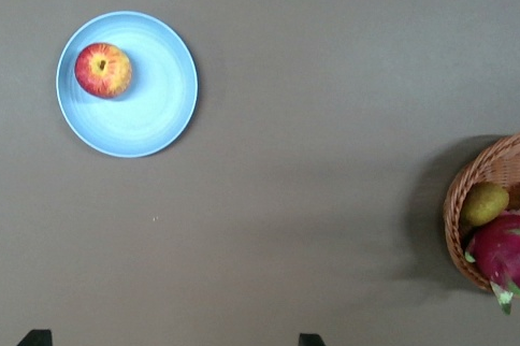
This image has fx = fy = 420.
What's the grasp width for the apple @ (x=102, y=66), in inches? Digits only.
2.8

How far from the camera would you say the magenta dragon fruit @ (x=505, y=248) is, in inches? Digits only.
21.8

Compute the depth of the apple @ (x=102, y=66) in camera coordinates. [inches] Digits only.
21.4

